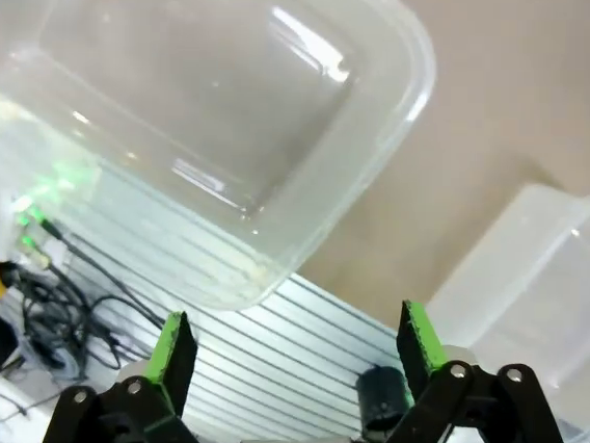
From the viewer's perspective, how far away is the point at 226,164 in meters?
0.291

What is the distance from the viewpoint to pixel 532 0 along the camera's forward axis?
8.95 inches

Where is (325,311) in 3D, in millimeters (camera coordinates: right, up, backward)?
(43, -126, -519)

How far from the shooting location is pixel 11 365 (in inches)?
20.66

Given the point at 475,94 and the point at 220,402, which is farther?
the point at 220,402

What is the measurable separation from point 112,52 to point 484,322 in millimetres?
339

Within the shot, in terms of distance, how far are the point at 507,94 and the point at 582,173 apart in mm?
115

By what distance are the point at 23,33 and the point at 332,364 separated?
58.4cm

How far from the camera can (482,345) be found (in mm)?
356

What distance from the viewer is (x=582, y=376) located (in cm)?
38.3

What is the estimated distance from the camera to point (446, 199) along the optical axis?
0.297 meters

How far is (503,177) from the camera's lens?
287mm

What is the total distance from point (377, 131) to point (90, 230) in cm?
40.1

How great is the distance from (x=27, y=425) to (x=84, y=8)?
2.292 ft

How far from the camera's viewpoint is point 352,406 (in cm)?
59.5

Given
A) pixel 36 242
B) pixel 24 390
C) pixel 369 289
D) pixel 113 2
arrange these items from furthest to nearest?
pixel 24 390 > pixel 36 242 > pixel 369 289 > pixel 113 2

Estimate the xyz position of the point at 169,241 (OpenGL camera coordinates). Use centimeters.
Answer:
(-16.4, -2.6, -47.6)

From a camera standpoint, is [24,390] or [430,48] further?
[24,390]

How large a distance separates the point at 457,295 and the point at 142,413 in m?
0.278

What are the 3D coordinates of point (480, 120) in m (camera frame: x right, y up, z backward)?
(0.148, 0.081, -0.270)

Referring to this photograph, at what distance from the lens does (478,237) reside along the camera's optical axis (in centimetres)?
30.9

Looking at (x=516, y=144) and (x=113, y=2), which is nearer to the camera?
(x=113, y=2)

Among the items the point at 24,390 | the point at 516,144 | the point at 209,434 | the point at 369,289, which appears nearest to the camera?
the point at 516,144
